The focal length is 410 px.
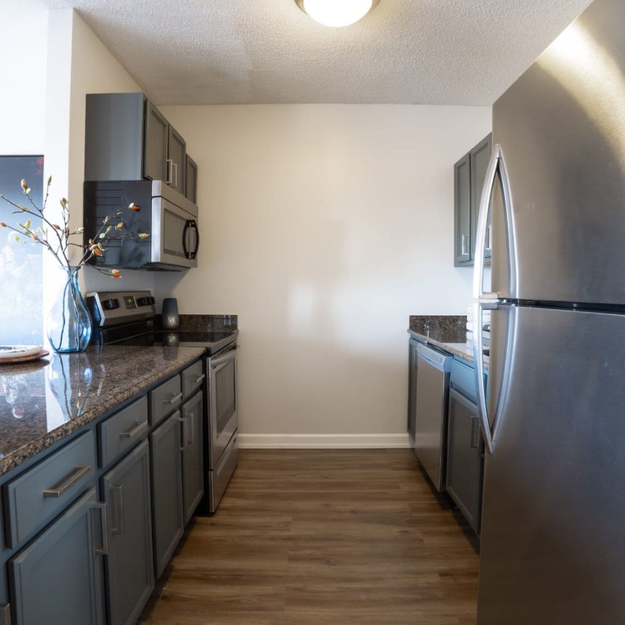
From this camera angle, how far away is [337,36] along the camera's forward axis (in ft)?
7.41

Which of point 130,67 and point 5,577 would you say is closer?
point 5,577

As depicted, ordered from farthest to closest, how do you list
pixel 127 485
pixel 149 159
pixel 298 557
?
pixel 149 159
pixel 298 557
pixel 127 485

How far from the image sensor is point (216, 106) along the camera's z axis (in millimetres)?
3105

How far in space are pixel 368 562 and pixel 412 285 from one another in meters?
1.93

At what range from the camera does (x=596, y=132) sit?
729 millimetres

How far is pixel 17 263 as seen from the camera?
7.38ft

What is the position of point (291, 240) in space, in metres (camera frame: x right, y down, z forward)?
(-0.16, -0.55, 3.13)

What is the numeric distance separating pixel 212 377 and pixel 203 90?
79.9 inches

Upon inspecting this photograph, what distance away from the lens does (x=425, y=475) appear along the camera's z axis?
272 centimetres

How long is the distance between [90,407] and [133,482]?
433 mm

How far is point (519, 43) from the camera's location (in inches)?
91.4

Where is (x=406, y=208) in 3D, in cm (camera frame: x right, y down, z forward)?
(72, -79, 313)

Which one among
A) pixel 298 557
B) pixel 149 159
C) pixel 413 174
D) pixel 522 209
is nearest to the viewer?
pixel 522 209

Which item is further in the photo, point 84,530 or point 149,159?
point 149,159

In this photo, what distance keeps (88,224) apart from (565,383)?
87.6 inches

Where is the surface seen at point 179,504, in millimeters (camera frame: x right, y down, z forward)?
(-590, 848, 1818)

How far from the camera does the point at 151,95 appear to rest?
299 centimetres

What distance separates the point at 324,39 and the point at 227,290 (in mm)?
1765

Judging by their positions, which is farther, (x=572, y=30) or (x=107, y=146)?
(x=107, y=146)

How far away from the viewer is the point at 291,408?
3.20 m

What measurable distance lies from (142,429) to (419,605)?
1260 mm

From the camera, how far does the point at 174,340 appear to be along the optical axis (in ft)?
7.83
